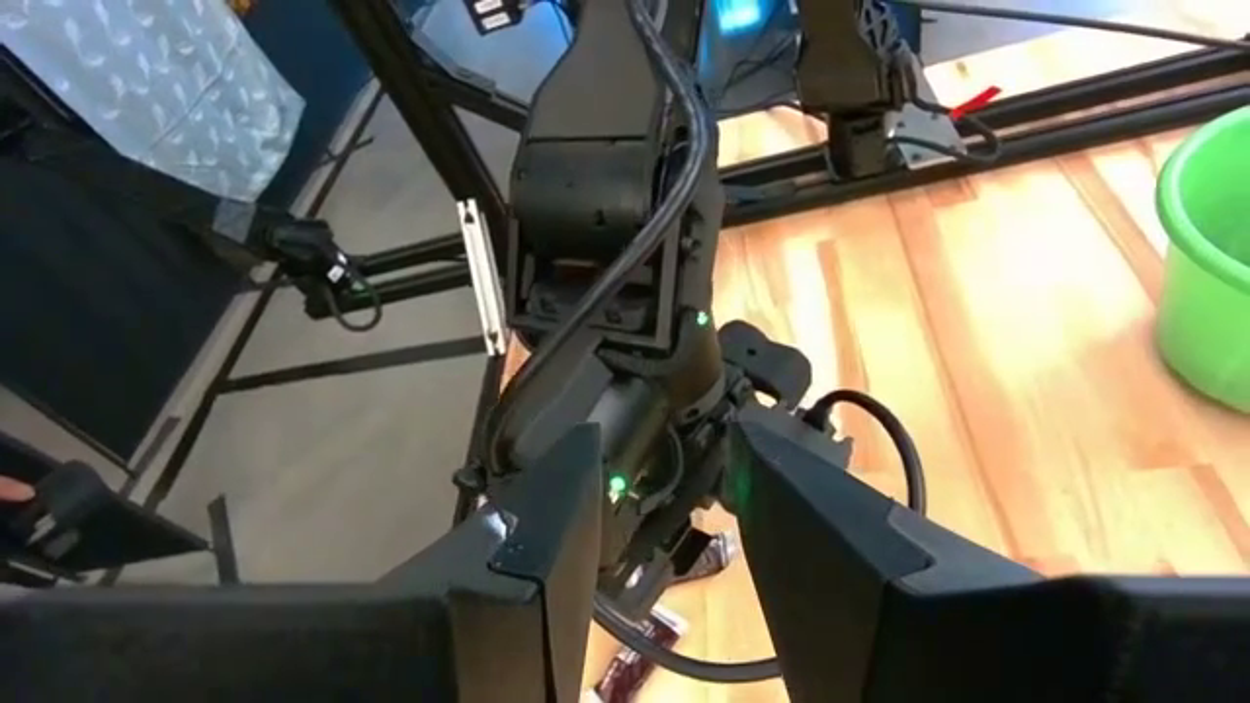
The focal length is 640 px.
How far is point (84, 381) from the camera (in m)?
1.973
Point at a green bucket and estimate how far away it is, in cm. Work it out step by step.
Location: (1204, 178)
Edge pixels: (1203, 127), (1203, 393)
Apparent size = 393 − 127 = 266 px
Real size ≈ 15.6 cm
Distance = focal length × real size ÷ apparent size = 640 × 15.6 ÷ 266 = 37.5 cm
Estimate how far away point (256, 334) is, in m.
2.344
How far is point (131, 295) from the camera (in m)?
2.125
